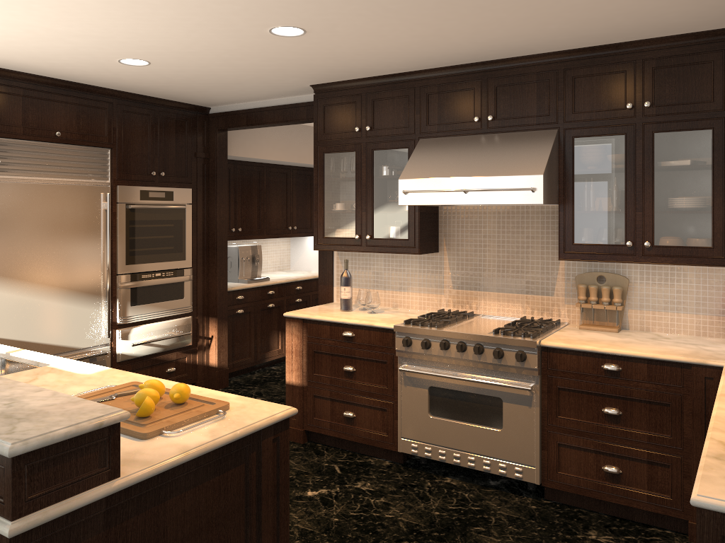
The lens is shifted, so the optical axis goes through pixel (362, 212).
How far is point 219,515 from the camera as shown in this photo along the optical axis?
203 cm

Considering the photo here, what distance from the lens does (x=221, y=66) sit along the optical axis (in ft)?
13.6

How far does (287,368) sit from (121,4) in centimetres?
267

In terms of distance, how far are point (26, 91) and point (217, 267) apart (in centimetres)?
217

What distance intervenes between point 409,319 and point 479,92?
1.53 m

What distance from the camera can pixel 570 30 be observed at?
3302 millimetres

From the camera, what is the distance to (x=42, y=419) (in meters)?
1.60

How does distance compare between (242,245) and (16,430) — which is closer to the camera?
(16,430)

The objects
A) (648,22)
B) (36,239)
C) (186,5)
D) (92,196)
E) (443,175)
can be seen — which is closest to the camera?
(186,5)

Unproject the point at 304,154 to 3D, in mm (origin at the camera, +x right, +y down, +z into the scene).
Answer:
(-642, -639, 6875)

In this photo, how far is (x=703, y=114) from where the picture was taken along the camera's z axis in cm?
334

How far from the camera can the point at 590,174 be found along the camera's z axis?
12.0ft

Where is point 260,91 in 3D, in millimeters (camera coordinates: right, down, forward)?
(-816, -966, 4983)

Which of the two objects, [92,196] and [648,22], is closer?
[648,22]

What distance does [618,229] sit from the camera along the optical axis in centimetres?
357

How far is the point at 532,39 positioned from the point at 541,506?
8.50ft

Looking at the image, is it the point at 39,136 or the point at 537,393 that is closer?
the point at 537,393

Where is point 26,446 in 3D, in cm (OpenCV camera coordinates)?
(-78, 55, 146)

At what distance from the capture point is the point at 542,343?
3.47 meters

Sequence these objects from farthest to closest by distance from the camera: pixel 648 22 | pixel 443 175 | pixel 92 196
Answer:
1. pixel 92 196
2. pixel 443 175
3. pixel 648 22

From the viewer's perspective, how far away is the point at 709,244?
3326 millimetres

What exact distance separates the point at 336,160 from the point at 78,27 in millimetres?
1968

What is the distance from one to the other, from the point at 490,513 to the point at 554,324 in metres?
1.18
